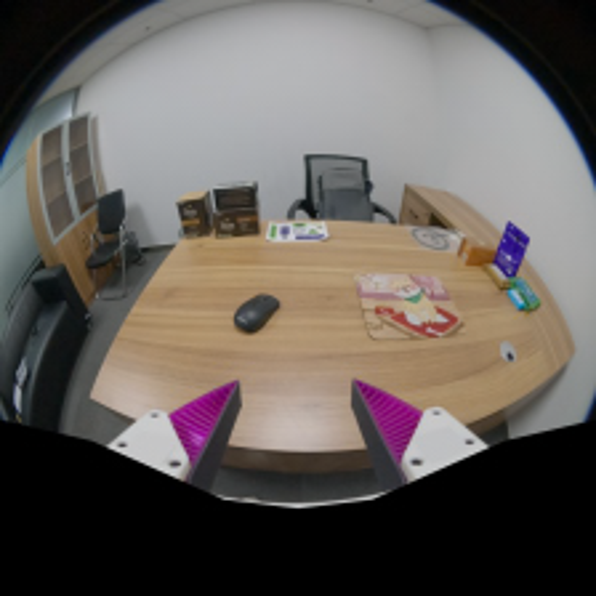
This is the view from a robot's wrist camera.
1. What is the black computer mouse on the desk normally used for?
It is used to move the pointer and click on things on a computer.
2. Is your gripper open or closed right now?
It is open, with a wide gap between the two fingers.
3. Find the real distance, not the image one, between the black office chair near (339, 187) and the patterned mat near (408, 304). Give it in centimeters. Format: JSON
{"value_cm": 101.5}
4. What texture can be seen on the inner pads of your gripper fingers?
The pads have a ridged texture of parallel lines.
